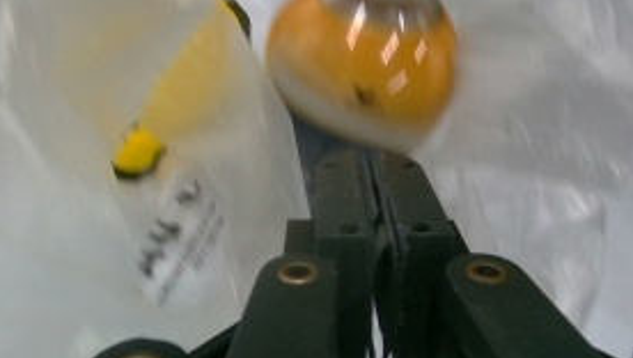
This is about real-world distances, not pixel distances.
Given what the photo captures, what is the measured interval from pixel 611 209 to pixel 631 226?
0.01 meters

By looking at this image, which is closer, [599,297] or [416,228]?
[416,228]

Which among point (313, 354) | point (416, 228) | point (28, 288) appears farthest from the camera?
point (28, 288)

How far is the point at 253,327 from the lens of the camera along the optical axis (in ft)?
0.19

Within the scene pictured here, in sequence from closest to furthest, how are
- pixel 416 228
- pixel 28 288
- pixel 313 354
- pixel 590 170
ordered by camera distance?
1. pixel 313 354
2. pixel 416 228
3. pixel 28 288
4. pixel 590 170

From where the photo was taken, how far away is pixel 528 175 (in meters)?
0.30

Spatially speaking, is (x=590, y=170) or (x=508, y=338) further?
(x=590, y=170)

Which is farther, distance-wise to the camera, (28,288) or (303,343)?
(28,288)

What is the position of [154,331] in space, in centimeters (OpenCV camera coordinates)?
(-6.7, 6.3, 20.8)

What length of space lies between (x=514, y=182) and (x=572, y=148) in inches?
2.20

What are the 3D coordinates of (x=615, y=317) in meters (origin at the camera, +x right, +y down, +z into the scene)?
(0.152, 0.070, 0.253)

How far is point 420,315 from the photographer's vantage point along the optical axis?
0.08m

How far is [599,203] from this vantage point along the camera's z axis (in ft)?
0.97

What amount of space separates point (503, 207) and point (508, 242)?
0.073ft

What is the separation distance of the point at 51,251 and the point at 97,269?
2.2 cm

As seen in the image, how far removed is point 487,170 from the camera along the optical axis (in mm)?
298

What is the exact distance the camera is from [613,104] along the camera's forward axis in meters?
0.35

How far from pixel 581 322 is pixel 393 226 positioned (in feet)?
0.70

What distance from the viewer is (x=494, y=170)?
0.30m

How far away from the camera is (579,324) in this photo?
0.25 m

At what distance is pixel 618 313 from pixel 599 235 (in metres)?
0.05

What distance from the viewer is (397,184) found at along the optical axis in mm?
93

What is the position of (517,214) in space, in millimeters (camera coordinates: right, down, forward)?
(114, 20, 284)
